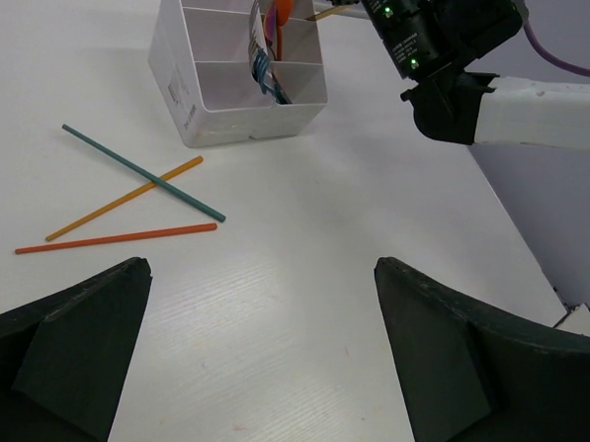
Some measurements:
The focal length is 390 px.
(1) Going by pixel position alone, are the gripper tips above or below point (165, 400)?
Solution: above
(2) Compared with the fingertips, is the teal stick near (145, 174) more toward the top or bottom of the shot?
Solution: top
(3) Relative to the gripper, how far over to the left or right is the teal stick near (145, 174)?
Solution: left 5.2 in
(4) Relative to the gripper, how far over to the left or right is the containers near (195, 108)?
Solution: left 3.1 in
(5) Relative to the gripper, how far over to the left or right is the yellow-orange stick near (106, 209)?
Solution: left 6.3 in
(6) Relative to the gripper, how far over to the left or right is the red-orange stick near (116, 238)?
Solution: left 5.8 in
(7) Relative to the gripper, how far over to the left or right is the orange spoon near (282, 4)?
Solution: right 0.5 in
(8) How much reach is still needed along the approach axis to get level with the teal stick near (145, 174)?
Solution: 8.4 in
